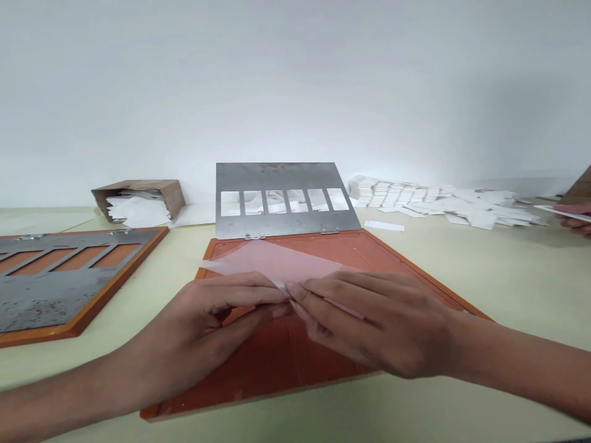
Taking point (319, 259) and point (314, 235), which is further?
point (314, 235)

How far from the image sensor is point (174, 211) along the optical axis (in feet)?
1.637

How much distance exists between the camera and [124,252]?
1.015ft

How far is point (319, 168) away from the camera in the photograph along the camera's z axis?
47.0 cm

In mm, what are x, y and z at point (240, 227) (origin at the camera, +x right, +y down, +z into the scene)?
(-103, 15, 362)

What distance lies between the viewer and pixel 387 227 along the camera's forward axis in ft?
1.457

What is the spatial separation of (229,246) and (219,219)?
0.074 m

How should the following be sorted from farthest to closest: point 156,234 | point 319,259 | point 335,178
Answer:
point 335,178, point 156,234, point 319,259

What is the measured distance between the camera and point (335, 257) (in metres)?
0.302

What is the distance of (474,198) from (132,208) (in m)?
0.918

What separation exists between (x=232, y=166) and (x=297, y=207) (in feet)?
0.638

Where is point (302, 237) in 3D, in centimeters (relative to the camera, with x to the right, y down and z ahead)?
(1.4, 4.1, 36.8)

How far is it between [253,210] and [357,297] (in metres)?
0.418

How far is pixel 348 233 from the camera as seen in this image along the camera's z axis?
1.272 ft

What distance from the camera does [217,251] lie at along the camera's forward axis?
0.316m

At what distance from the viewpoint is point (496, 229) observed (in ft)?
1.483

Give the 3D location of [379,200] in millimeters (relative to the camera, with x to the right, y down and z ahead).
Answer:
(254, -85, 594)

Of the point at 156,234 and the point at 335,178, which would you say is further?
the point at 335,178

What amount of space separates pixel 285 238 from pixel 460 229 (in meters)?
0.397

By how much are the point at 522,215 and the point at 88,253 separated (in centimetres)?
93.0

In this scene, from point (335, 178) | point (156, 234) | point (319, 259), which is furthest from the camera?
point (335, 178)

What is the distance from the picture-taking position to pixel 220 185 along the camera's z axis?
1.324ft

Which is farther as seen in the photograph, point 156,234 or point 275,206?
point 275,206
